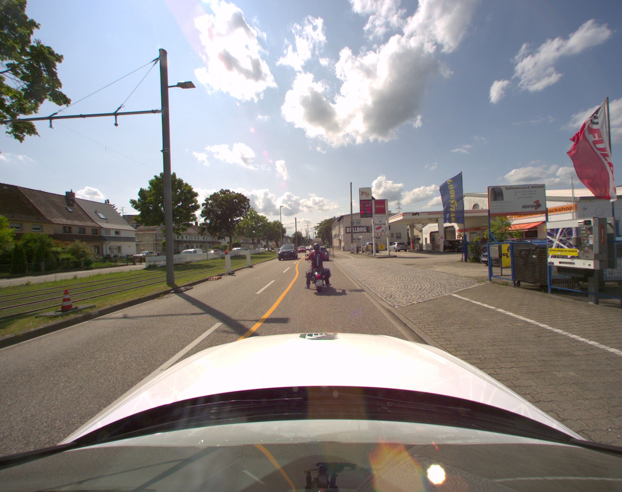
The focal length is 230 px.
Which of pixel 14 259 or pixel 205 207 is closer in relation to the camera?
pixel 14 259

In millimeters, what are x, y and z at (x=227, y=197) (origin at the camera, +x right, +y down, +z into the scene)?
(-14607, -7812, 38789)

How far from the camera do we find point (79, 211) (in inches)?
1392

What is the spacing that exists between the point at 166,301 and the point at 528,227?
3033 cm

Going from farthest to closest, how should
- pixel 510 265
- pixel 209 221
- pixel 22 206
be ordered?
pixel 209 221 → pixel 22 206 → pixel 510 265

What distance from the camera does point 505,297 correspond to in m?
5.68

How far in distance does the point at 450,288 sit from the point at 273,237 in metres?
68.8

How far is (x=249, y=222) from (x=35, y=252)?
3942 cm

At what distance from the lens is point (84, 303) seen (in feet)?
23.3

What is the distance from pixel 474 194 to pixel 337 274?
30.7m

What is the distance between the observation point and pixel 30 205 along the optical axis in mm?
29133

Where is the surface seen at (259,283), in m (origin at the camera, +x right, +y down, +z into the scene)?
(-2.38, 1.62, 9.92)

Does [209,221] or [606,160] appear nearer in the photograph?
[606,160]

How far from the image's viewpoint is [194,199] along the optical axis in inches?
1053

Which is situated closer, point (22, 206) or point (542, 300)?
point (542, 300)

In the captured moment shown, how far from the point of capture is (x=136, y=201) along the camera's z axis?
75.7ft

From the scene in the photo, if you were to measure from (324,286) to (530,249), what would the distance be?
19.3 ft

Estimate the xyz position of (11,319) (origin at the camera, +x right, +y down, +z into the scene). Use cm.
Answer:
(-736, 179, 564)

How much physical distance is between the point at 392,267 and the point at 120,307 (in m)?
12.5

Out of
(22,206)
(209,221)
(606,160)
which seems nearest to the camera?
(606,160)

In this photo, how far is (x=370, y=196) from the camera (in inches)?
986

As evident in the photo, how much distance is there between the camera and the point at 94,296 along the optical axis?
339 inches

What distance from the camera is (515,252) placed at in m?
6.85
